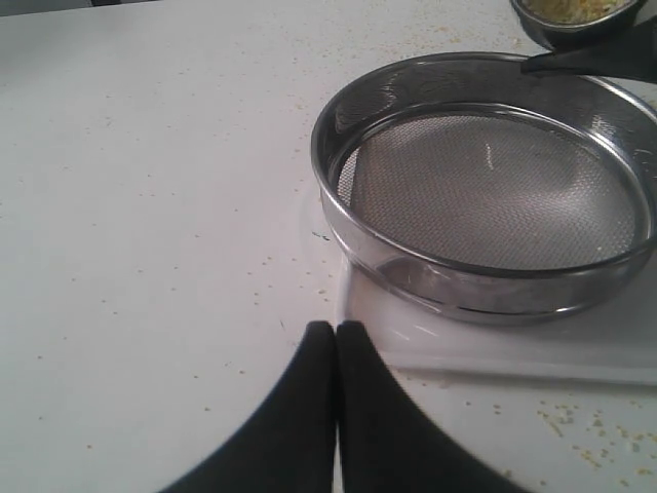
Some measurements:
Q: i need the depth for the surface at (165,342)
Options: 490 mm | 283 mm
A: 283 mm
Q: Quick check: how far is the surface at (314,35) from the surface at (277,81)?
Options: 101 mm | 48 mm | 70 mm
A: 101 mm
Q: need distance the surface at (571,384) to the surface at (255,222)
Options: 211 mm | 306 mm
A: 211 mm
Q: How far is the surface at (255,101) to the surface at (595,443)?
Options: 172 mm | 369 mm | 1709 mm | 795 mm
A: 369 mm
